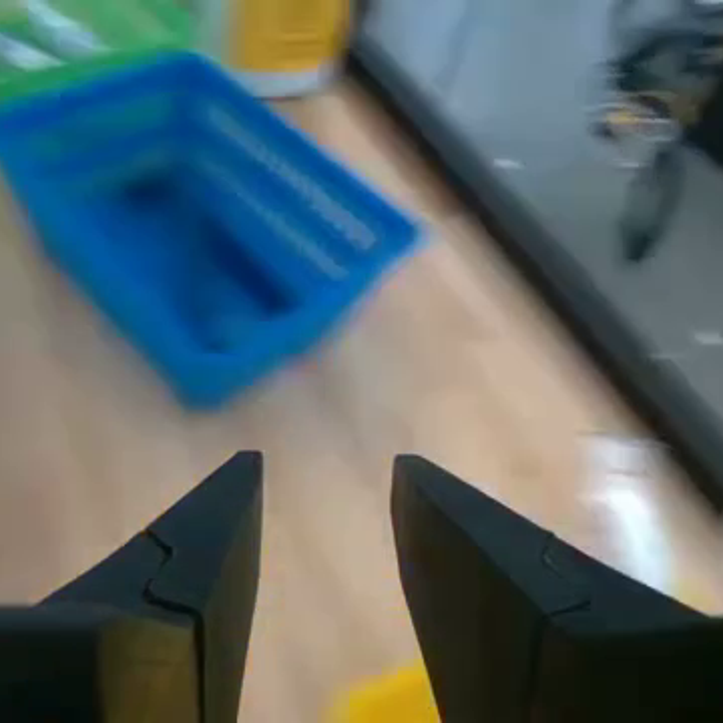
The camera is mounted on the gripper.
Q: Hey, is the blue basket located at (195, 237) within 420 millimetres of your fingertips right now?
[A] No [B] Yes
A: B
